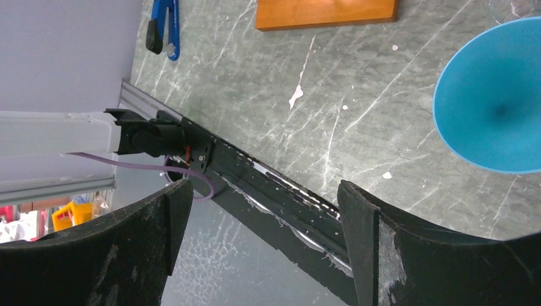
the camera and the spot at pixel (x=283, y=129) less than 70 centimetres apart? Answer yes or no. yes
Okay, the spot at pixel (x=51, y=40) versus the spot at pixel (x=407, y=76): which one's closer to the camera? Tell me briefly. The spot at pixel (x=407, y=76) is the nearer one.
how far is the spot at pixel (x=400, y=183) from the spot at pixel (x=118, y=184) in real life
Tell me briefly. Somewhere around 74.5 centimetres.
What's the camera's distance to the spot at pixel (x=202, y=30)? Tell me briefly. The spot at pixel (x=202, y=30) sits about 54.1 centimetres away.
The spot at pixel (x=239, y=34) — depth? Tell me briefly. The camera is 48.5 centimetres from the spot at pixel (x=239, y=34).
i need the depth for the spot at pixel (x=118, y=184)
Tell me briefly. Estimated at 78.1 centimetres.
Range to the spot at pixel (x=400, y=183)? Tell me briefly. The depth is 34.2 centimetres.
